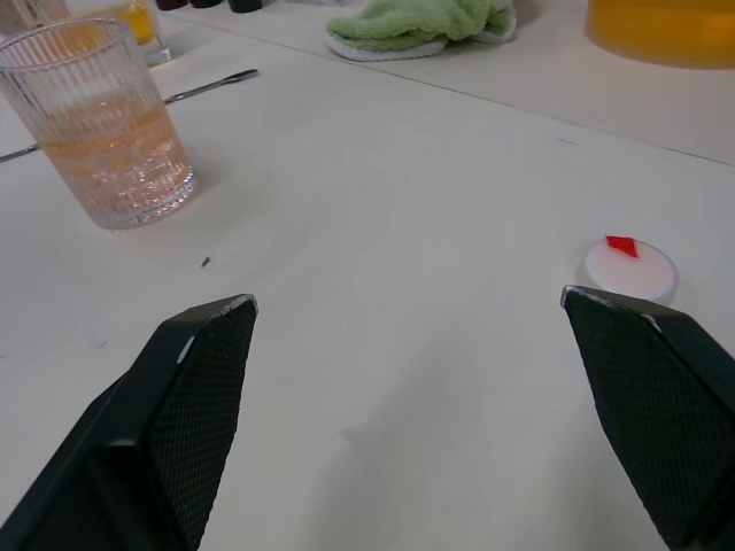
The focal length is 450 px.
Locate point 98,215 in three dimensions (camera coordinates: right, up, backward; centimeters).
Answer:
(-15.8, 3.4, -26.3)

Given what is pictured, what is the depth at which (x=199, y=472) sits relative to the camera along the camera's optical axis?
6.9 cm

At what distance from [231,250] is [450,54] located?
0.269 m

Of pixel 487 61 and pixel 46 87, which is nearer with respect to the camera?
pixel 46 87

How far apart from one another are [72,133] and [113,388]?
21.6cm

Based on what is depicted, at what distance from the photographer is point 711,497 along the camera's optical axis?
0.060 m

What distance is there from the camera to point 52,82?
0.683 feet

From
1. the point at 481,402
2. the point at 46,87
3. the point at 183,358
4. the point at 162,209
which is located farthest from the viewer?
the point at 162,209

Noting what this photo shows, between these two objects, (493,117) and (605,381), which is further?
(493,117)

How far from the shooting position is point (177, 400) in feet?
0.205

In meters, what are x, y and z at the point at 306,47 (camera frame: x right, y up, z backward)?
(-0.059, 0.218, -0.434)

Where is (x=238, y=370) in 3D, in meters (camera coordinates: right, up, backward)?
(-0.025, -0.019, -0.089)

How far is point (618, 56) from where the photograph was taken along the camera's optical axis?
1.154 feet

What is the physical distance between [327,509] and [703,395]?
0.116 metres

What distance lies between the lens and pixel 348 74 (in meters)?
0.381

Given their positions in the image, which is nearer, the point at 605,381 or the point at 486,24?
the point at 605,381

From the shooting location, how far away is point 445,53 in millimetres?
387

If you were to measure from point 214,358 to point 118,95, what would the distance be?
20.8cm

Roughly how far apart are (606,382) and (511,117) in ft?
0.848

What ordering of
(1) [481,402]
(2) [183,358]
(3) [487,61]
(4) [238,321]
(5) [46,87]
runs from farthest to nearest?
(3) [487,61], (5) [46,87], (1) [481,402], (4) [238,321], (2) [183,358]

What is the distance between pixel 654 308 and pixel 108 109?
0.817 feet

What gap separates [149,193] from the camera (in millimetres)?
261

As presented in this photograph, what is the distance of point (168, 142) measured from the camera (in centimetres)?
25.8
